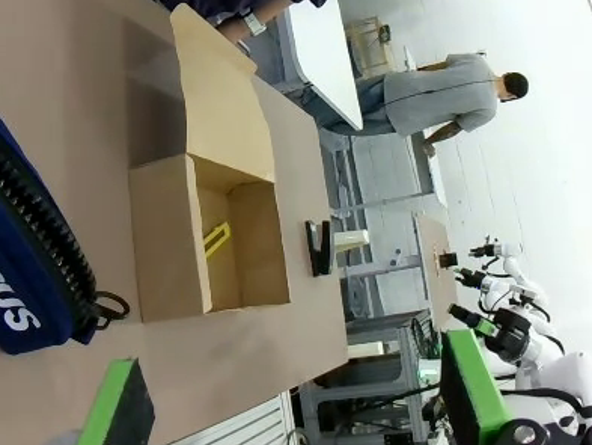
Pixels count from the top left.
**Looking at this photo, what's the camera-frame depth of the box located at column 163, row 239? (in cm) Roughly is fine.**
60 cm.

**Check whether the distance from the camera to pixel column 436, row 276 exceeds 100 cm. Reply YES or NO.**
YES.

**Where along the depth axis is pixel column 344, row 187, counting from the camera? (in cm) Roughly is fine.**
434 cm.

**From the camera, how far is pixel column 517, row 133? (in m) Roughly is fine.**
4.09 m.

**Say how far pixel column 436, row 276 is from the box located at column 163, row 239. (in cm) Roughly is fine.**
235 cm.

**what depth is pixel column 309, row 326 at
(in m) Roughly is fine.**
1.06 m.

